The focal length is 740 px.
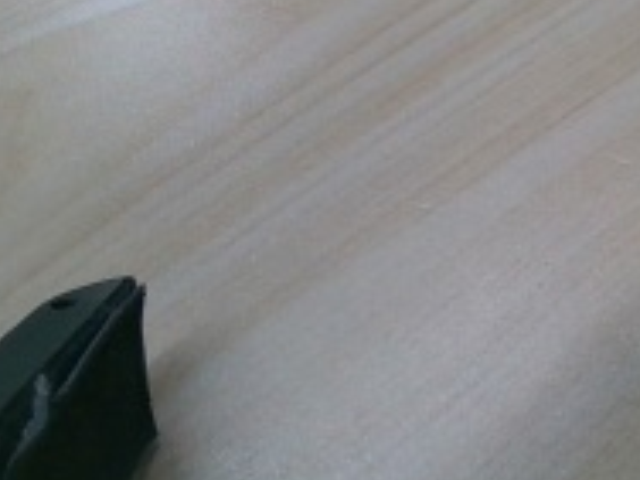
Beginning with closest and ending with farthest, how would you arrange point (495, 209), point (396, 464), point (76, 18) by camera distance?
point (396, 464), point (495, 209), point (76, 18)

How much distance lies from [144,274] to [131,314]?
34 millimetres

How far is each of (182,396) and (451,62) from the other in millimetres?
78

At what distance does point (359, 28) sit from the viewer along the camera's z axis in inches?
5.66

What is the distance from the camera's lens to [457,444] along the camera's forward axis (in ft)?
0.337

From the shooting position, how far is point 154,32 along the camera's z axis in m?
0.145

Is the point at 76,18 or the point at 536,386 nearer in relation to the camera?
the point at 536,386

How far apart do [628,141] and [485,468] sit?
0.065 meters

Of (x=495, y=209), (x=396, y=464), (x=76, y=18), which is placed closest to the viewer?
(x=396, y=464)

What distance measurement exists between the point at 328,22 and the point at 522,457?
8.9 centimetres

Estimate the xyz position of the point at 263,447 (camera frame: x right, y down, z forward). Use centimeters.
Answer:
(-0.8, 2.9, 10.3)

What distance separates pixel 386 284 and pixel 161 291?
0.035 meters

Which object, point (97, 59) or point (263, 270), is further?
point (97, 59)

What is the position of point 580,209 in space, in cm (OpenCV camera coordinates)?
(4.4, -0.5, 12.2)

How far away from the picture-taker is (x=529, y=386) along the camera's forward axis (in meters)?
0.107

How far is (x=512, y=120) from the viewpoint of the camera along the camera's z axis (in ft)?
0.431

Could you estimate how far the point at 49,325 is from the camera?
0.248 ft

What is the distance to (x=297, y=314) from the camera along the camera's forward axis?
11.4 centimetres

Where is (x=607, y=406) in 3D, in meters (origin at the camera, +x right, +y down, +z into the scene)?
(0.042, 0.024, 0.105)

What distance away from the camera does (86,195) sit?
0.413 feet

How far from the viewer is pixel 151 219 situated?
0.404 feet

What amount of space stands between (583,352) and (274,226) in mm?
52

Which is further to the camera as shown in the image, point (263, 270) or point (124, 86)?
point (124, 86)
